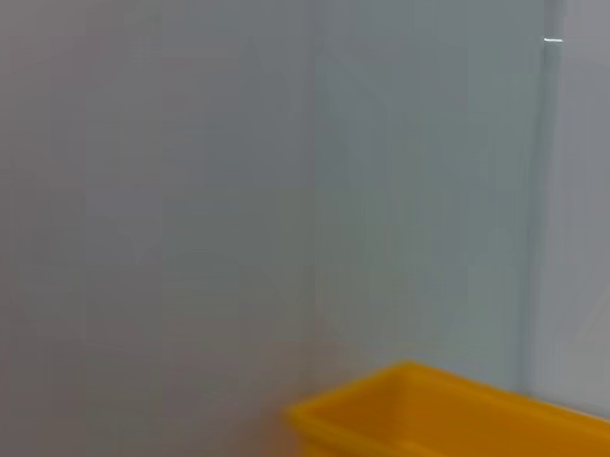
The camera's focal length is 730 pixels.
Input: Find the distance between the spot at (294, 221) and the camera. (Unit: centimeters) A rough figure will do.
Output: 47
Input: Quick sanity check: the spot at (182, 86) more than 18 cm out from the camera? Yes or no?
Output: yes
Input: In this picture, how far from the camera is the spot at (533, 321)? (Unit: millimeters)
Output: 824
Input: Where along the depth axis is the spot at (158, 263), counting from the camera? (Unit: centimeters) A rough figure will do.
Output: 39
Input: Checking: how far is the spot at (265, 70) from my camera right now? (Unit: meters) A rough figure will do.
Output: 0.44
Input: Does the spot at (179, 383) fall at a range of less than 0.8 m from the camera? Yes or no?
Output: yes
